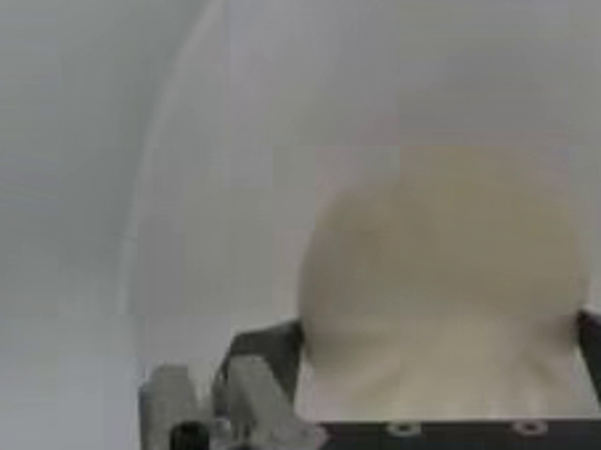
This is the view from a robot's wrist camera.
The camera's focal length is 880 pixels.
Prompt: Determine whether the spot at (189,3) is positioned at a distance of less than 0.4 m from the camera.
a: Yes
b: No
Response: a

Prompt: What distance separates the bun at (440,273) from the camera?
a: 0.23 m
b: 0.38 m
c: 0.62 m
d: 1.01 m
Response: a

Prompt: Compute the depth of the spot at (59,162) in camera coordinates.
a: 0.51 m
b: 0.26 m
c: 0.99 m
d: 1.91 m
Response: b

